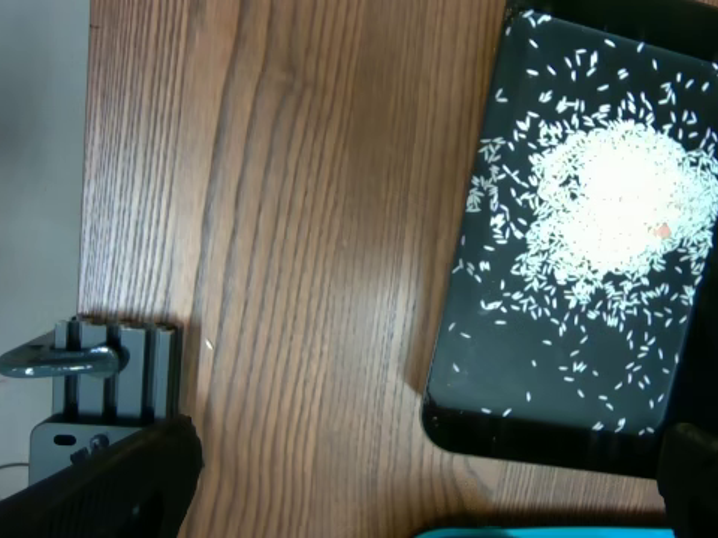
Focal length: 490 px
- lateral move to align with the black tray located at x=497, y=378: 4 cm right
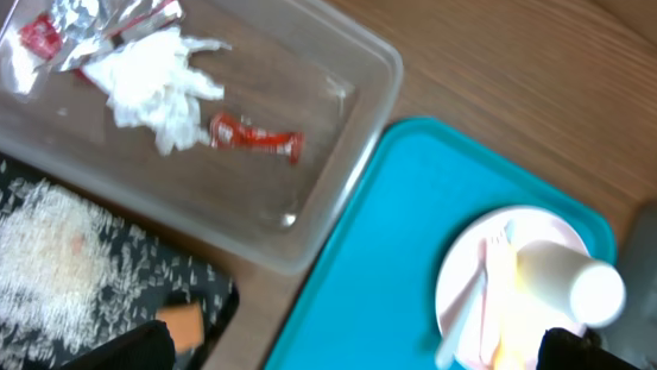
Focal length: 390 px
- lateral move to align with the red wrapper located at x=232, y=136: 11 cm left
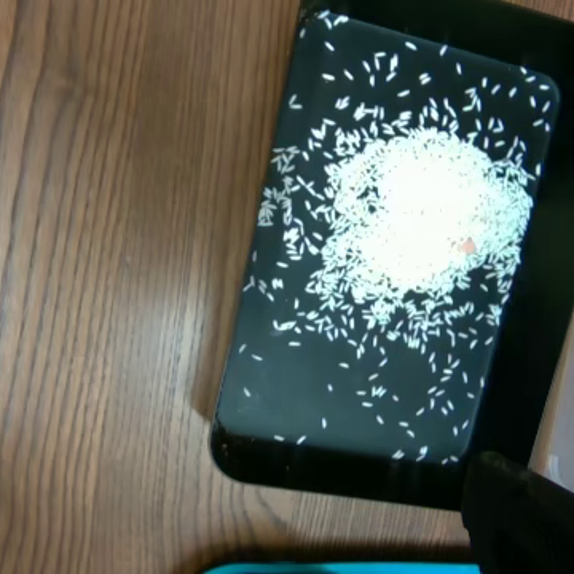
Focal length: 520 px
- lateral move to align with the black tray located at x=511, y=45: 16 cm right
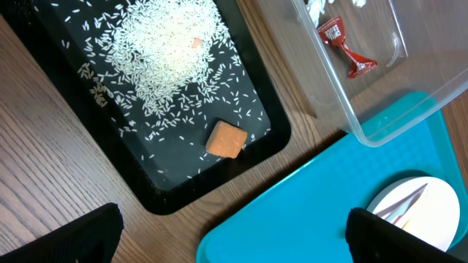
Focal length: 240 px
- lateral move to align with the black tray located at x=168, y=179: 8 cm left
